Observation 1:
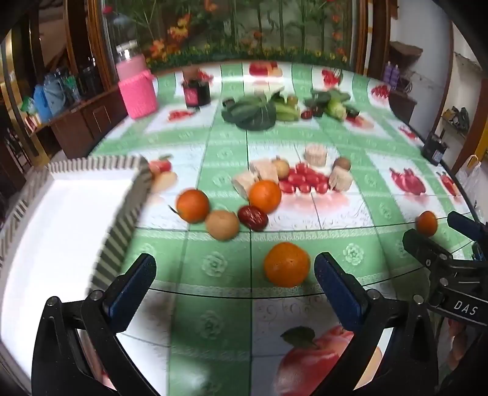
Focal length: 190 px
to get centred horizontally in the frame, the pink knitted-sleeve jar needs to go right.
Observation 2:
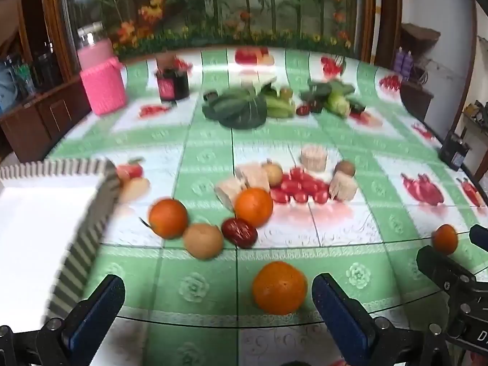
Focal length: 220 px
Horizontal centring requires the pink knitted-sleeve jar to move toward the right.
